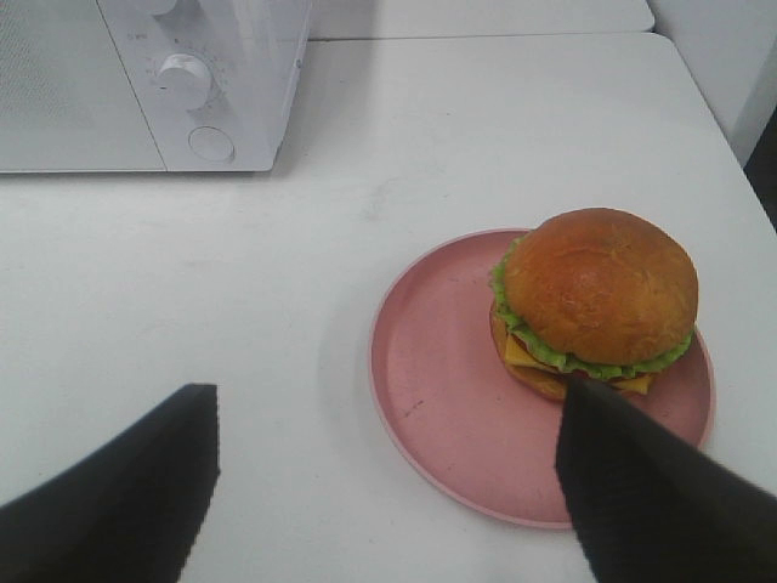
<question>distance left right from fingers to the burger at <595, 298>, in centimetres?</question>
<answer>right: 11.4 cm</answer>
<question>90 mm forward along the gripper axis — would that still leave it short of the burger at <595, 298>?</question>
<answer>yes</answer>
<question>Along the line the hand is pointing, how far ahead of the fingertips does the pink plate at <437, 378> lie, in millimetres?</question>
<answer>approximately 241 mm</answer>
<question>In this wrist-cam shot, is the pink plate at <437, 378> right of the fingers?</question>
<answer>yes</answer>
